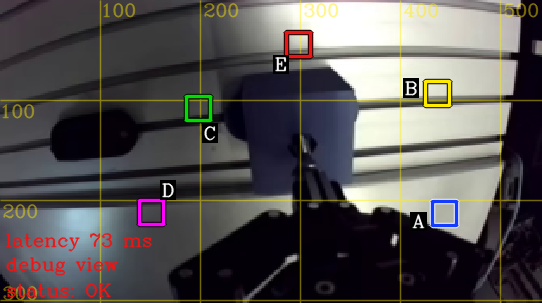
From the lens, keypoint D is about 31.2cm away.
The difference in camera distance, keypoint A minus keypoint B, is 5.7cm.
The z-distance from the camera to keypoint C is 27.2cm.
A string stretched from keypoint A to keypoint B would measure 15.0cm.
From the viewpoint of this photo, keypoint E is 24.5cm away.
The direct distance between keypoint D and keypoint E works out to 22.3cm.
